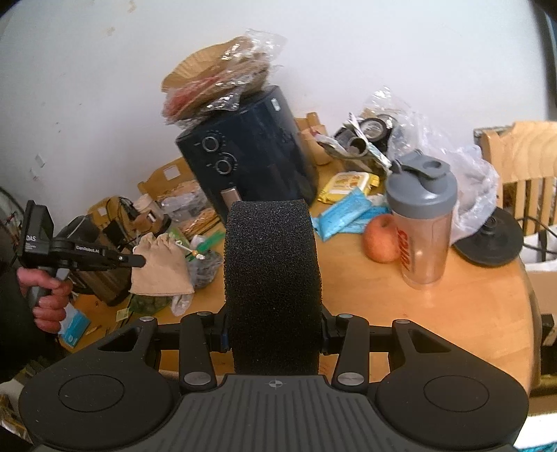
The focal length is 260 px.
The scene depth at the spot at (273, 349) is 104 millimeters.
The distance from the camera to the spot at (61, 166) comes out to 1040 millimeters.
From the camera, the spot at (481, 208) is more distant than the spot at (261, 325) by 171 millimeters.
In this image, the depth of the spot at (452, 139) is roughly 354 millimeters.
